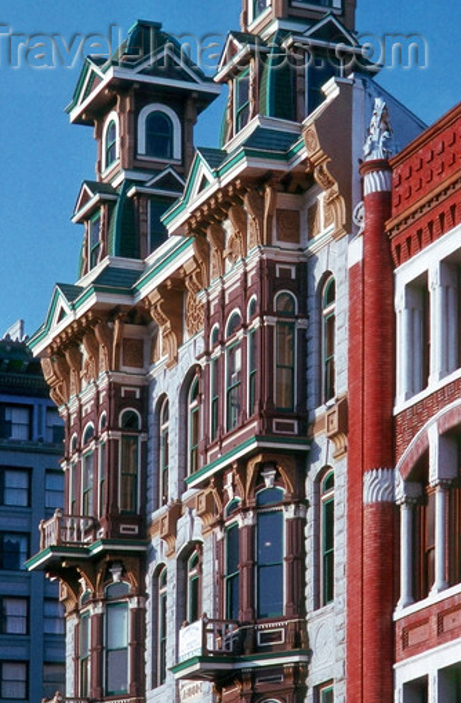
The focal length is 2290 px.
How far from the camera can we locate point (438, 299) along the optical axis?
44804 millimetres

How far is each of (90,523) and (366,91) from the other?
15.6 m

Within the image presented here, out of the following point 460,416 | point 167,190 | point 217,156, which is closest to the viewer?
point 460,416

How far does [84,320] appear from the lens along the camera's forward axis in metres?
61.4

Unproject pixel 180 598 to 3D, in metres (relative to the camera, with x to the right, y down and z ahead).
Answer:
(-1.25, 6.14, 56.62)

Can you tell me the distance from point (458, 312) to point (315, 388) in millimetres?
6327

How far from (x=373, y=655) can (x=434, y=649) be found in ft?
7.51

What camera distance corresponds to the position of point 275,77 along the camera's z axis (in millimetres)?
53777

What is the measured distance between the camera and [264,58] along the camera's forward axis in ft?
179

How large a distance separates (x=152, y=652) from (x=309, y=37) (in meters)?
15.9

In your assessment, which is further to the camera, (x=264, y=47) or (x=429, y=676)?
(x=264, y=47)

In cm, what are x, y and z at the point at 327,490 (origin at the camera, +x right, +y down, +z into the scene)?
(210, 300, 4941)

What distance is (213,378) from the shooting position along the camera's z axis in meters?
54.3

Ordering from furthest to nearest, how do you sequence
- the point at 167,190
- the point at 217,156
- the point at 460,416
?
the point at 167,190
the point at 217,156
the point at 460,416

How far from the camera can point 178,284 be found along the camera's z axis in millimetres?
57933

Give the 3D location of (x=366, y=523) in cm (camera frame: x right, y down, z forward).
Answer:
(273, 345, 4591)

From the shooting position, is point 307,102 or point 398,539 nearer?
point 398,539

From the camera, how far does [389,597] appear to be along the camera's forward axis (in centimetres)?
4526

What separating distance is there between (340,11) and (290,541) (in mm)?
14139

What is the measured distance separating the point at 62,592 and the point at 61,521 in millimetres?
2715

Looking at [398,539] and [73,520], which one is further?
[73,520]

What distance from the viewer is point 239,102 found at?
55.6m

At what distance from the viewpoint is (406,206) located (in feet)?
153
